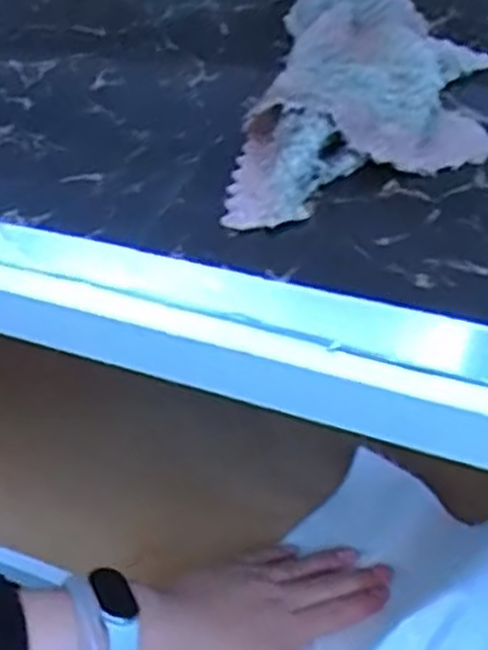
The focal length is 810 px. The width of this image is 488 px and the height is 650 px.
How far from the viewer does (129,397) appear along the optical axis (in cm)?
60.4

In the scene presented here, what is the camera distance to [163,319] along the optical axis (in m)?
0.270

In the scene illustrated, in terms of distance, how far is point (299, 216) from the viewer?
0.309m

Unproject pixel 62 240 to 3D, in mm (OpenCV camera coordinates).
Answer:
(-67, -31, 298)

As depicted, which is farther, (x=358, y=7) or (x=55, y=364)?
(x=55, y=364)

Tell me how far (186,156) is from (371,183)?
0.076 m

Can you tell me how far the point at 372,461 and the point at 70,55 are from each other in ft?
1.094

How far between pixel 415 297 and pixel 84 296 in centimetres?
11.2

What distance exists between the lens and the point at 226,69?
1.279 ft

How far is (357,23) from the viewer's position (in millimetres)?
406

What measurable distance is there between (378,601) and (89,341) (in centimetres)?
31.6

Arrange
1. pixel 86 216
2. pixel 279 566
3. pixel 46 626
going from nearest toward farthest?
pixel 86 216, pixel 46 626, pixel 279 566

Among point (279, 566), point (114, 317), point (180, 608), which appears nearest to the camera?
point (114, 317)

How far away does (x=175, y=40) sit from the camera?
1.372 feet

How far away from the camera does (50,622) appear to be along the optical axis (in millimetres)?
392

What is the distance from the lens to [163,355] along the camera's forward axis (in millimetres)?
273

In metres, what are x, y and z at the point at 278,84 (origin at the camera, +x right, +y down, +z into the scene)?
(0.012, -0.091, 0.323)

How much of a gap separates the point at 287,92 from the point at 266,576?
0.303 m

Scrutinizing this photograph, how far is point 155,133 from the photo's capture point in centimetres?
35.6

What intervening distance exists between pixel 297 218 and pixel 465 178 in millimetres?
71

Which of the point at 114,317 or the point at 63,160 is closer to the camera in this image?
the point at 114,317

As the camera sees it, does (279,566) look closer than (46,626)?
No

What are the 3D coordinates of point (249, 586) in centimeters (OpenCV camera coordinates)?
(0.3, 16.2, 48.5)
